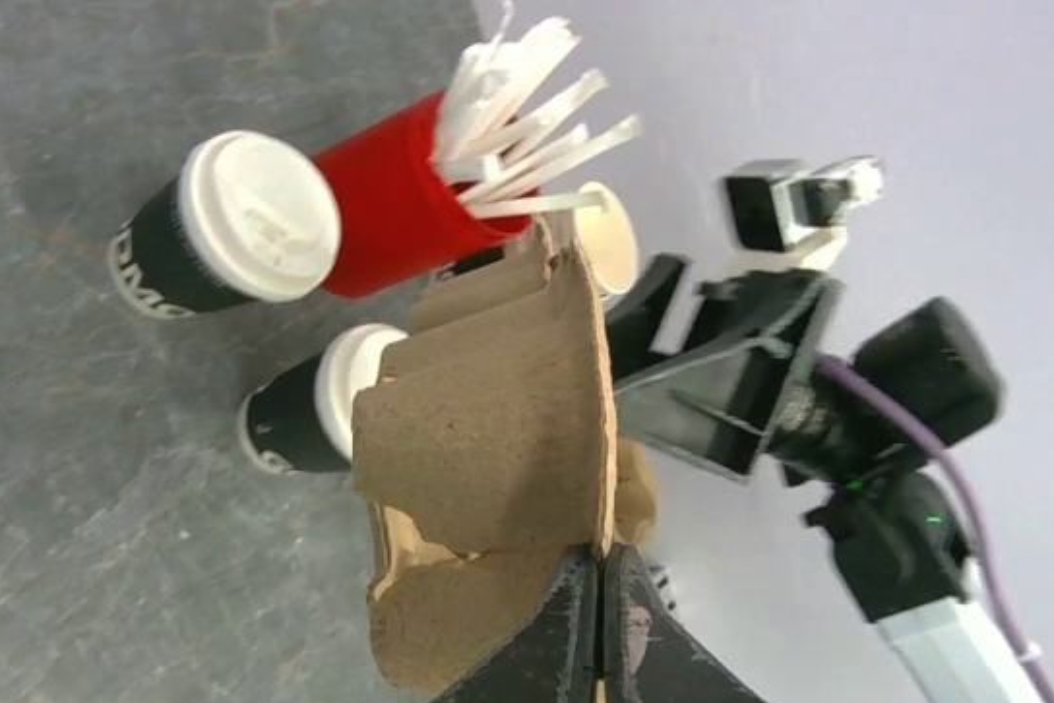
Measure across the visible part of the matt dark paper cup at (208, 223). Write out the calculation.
Real size ≈ 12.4 cm
Endpoints: (114, 238), (336, 205)
Apparent size = sqrt((336 - 114)^2 + (238 - 205)^2) = 224 px
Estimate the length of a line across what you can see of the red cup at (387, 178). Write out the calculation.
Real size ≈ 9.8 cm
Endpoints: (362, 130), (435, 267)
Apparent size = sqrt((435 - 362)^2 + (267 - 130)^2) = 155 px
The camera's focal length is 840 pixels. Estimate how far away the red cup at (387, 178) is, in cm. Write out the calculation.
Distance = focal length * real size / apparent size = 840 * 9.8 / 155 = 53.1 cm
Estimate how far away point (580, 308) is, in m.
0.155
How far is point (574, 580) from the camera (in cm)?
11.9
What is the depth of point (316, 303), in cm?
60.3
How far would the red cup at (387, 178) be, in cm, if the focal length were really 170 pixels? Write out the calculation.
Distance = focal length * real size / apparent size = 170 * 9.8 / 155 = 10.7 cm
